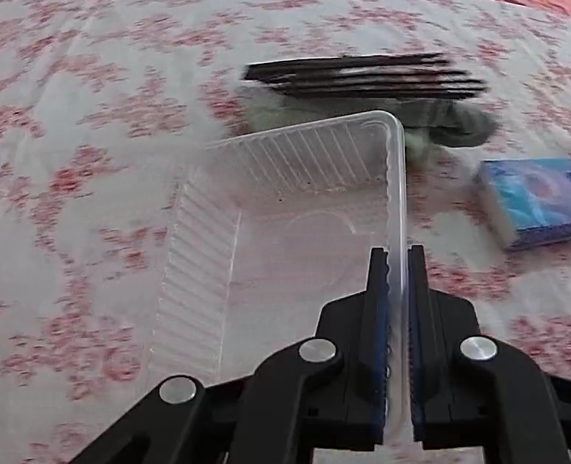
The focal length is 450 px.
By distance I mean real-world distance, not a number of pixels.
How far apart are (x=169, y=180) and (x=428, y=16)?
30.8 cm

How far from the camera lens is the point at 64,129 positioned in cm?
25.4

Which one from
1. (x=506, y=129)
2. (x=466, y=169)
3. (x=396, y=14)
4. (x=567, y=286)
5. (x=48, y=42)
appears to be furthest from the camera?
(x=396, y=14)

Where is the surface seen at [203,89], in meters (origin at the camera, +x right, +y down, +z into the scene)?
(-0.057, -0.091, 0.287)

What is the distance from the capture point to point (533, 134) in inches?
11.10

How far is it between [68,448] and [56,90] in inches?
9.00

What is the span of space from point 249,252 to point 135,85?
0.577ft

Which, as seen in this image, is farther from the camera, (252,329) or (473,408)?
(252,329)

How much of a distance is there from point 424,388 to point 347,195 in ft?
0.348

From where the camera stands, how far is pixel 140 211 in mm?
223

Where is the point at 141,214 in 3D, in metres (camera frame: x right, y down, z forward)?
(-0.073, -0.006, 0.221)

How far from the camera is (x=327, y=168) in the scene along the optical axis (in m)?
0.170

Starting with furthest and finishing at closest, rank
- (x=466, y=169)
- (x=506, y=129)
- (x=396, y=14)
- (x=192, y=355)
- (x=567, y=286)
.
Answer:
(x=396, y=14) > (x=506, y=129) > (x=466, y=169) > (x=567, y=286) > (x=192, y=355)

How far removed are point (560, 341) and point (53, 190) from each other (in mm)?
271

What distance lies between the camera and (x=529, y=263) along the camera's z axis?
21.4 cm

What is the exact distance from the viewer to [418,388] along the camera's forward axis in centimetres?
7.5

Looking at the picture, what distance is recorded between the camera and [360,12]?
1.244ft

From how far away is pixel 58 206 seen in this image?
0.720 ft

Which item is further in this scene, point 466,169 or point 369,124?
point 466,169

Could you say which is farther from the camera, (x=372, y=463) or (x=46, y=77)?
(x=46, y=77)

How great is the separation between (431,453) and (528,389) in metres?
0.113

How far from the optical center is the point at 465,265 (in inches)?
8.37

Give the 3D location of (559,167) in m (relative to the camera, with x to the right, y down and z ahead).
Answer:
(0.163, -0.035, 0.232)
